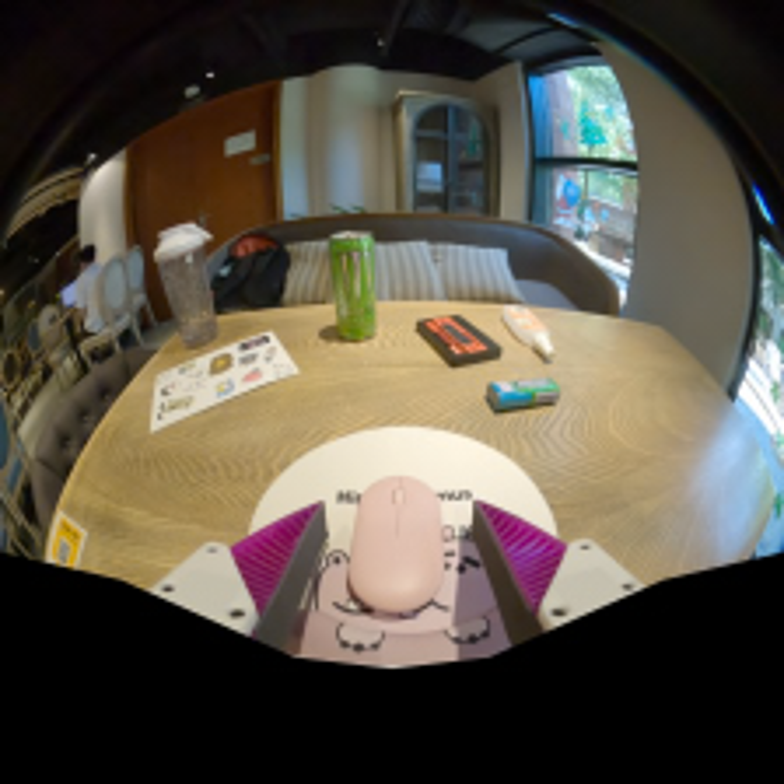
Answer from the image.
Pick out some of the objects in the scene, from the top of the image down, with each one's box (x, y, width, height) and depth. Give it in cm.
1. glass door cabinet: [396, 94, 101, 123]; 187.1 cm
2. clear plastic tumbler: [154, 224, 63, 126]; 34.1 cm
3. green drink can: [329, 231, 45, 109]; 35.9 cm
4. black backpack: [210, 234, 80, 81]; 112.7 cm
5. striped cushion: [284, 242, 48, 66]; 120.0 cm
6. striped cushion: [374, 242, 70, 59]; 112.9 cm
7. striped cushion: [430, 245, 95, 59]; 112.0 cm
8. black red cassette tape: [416, 315, 84, 53]; 40.7 cm
9. sticker sheet: [150, 332, 148, 98]; 36.8 cm
10. blue green small packet: [486, 378, 74, 32]; 30.0 cm
11. white oval placemat: [248, 427, 308, 126]; 24.4 cm
12. pink computer mouse: [346, 476, 98, 136]; 16.7 cm

